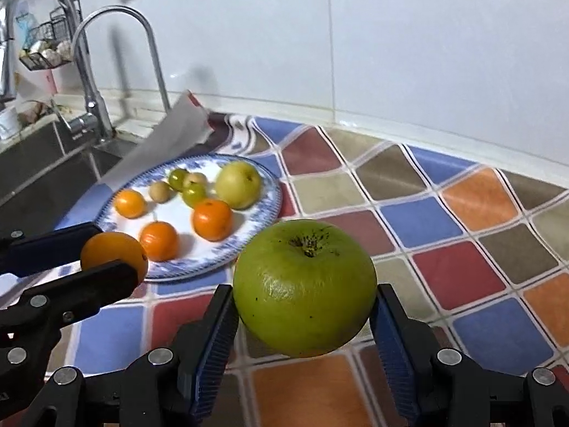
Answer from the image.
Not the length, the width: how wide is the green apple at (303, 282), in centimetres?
4.7

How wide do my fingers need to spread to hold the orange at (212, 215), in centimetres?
3.9

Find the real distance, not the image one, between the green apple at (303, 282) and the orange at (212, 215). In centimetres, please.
22.9

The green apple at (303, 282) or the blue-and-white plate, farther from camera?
blue-and-white plate

